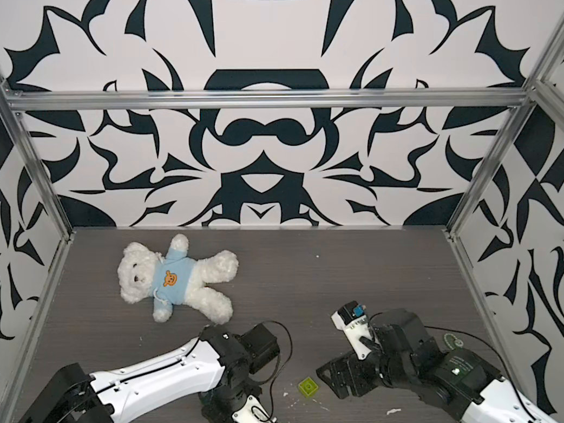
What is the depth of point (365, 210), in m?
1.24
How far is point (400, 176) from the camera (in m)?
1.15
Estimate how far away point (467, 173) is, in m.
1.14
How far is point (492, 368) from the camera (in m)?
0.53
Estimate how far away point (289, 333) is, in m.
0.69
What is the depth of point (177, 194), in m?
1.17
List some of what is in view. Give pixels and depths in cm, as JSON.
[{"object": "lime square lego brick", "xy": [308, 386], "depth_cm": 90.2}, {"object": "white teddy bear blue shirt", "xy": [168, 279], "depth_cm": 101.0}, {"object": "green keychain with charm", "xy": [451, 342], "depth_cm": 99.8}]
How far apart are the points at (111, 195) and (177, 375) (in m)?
0.80
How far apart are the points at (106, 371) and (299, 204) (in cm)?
86.2
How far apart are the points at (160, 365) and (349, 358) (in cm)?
32.1
